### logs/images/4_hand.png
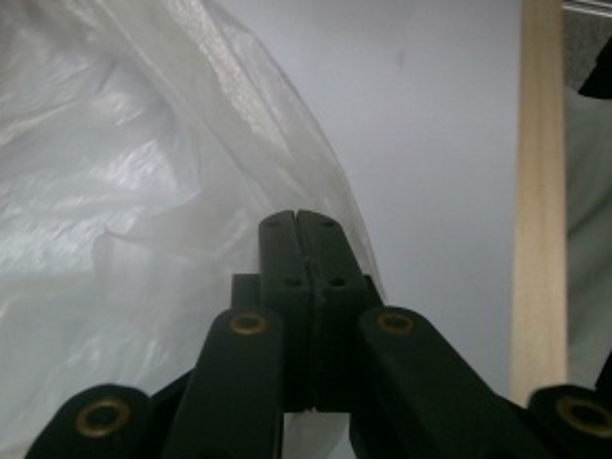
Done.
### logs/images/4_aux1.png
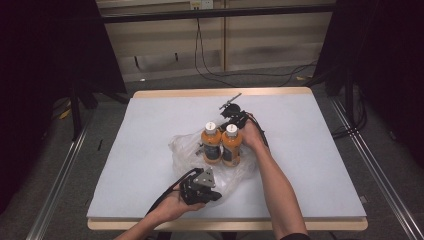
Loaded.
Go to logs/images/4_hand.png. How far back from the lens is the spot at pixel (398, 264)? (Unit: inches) Depth: 5.0 inches.
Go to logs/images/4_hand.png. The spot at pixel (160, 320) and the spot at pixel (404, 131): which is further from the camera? The spot at pixel (404, 131), by depth.
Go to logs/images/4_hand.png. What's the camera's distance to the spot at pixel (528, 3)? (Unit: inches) The depth is 6.5 inches.
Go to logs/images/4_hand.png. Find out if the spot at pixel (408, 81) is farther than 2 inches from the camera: Yes.
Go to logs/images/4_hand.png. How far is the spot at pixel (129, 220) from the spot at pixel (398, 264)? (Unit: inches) Somewhere around 2.8 inches.
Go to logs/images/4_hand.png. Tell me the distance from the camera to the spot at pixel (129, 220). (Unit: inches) The spot at pixel (129, 220) sits about 4.1 inches away.
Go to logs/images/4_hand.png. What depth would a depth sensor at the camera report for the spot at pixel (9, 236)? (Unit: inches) About 4.3 inches.
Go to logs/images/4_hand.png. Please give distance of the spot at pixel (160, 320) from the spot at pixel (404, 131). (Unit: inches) Straight line: 3.6 inches.
